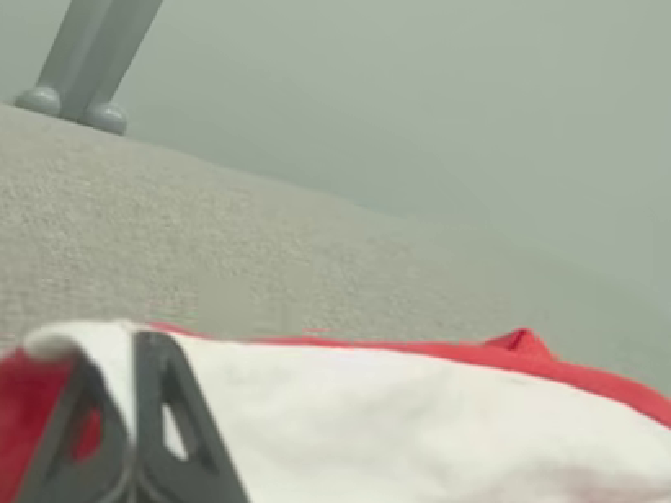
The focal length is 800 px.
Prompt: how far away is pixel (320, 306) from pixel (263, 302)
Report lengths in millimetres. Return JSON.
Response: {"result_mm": 34}

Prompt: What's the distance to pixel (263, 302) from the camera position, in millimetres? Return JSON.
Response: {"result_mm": 327}

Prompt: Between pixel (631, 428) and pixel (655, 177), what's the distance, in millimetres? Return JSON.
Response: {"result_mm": 914}

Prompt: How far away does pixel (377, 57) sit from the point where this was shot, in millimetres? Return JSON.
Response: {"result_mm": 800}

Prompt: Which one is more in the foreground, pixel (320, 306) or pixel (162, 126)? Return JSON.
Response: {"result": "pixel (320, 306)"}

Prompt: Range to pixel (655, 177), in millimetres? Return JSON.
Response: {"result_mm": 1061}

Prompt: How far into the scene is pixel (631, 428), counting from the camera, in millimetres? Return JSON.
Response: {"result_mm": 202}

